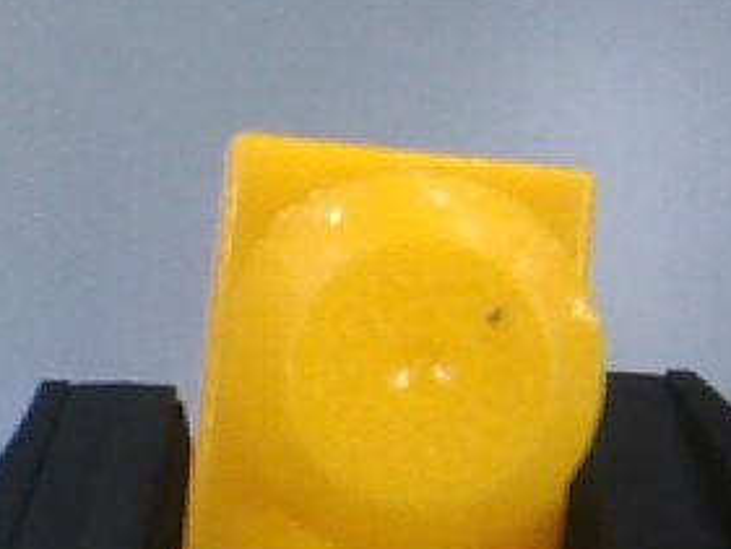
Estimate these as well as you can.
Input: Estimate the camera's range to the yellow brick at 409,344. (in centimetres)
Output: The depth of the yellow brick at 409,344 is 11 cm.
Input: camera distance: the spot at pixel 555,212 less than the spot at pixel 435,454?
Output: No
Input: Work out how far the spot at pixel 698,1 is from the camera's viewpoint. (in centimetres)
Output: The camera sees the spot at pixel 698,1 at a depth of 137 cm.
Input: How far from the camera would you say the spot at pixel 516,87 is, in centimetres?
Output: The depth of the spot at pixel 516,87 is 130 cm.
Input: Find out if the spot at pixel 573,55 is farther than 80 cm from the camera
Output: Yes
